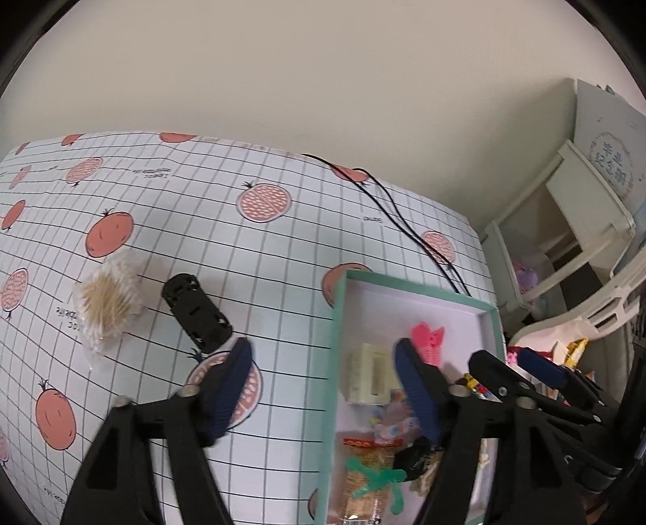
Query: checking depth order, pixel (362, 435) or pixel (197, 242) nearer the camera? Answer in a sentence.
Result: Pixel (362, 435) is the nearer one.
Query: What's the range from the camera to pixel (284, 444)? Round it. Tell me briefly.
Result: Approximately 17 cm.
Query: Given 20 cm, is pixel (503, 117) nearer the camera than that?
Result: no
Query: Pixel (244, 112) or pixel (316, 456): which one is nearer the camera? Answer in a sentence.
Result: Pixel (316, 456) is closer to the camera.
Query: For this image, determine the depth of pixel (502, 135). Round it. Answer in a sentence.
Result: I'd say 30 cm.
